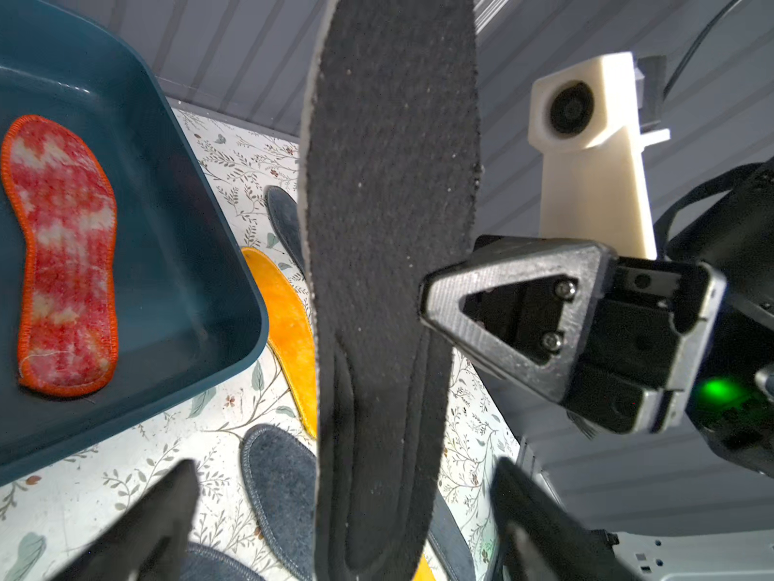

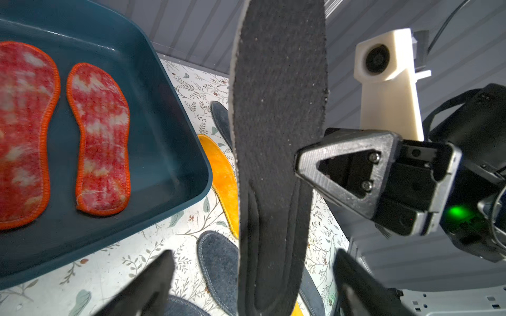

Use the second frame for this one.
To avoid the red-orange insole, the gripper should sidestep right.
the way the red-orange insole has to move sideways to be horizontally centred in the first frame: right.
